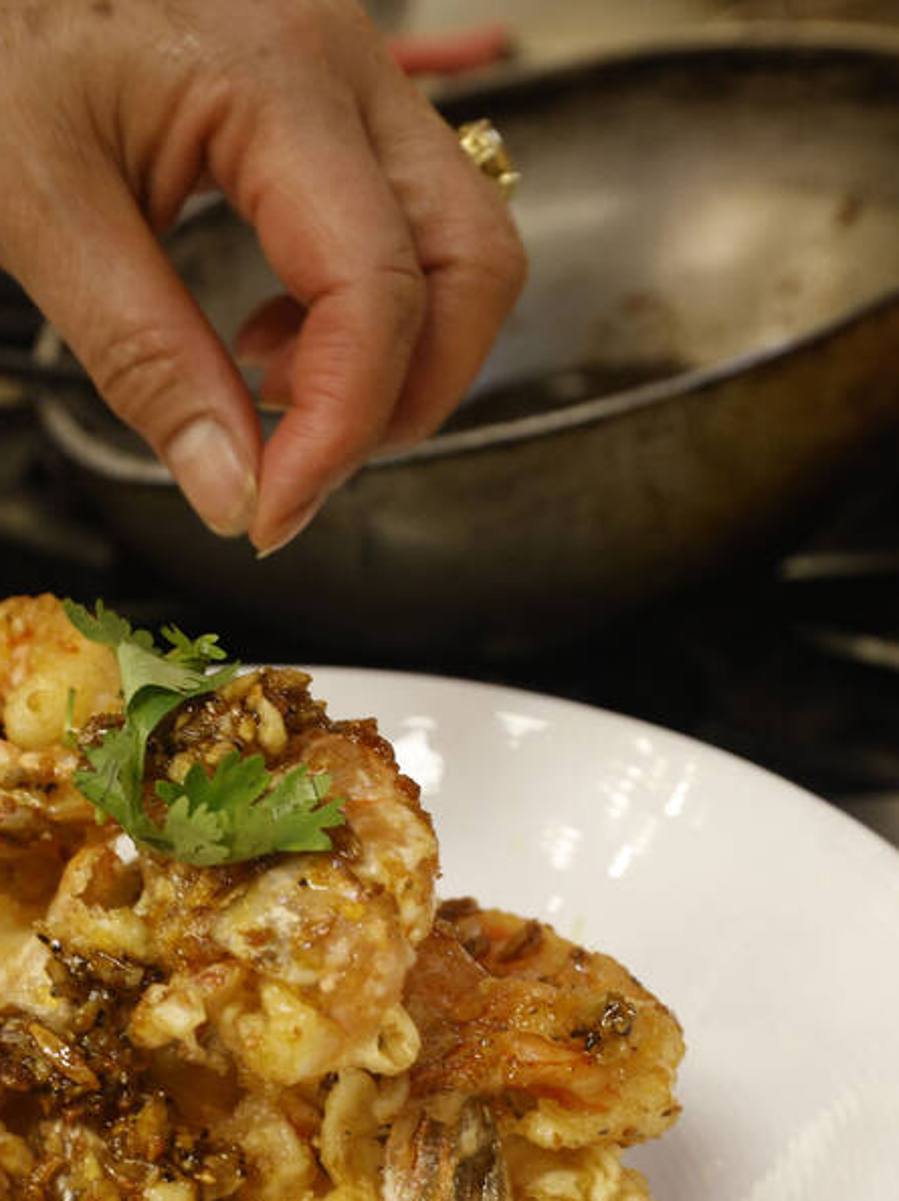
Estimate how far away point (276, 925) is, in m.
0.37
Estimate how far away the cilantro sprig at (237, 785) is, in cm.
37.2
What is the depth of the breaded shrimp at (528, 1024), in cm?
38.1
